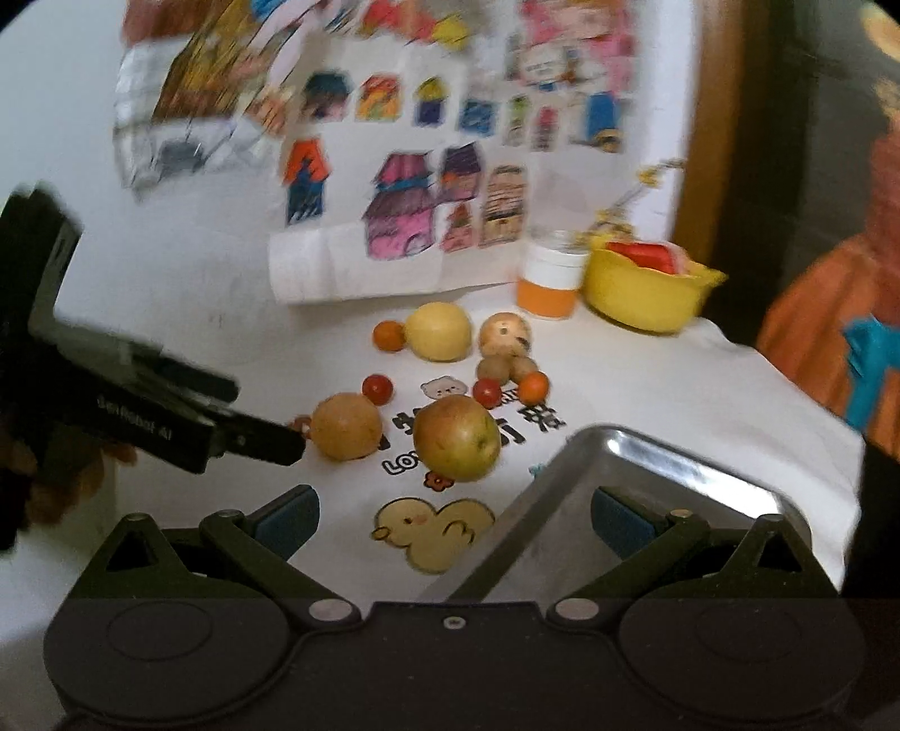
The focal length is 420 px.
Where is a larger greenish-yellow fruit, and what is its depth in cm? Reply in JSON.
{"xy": [454, 432], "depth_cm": 25.0}
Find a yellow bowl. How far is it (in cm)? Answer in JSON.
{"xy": [651, 300], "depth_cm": 48.6}
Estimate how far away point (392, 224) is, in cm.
40.1
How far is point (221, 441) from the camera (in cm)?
16.5
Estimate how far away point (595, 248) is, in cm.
49.8
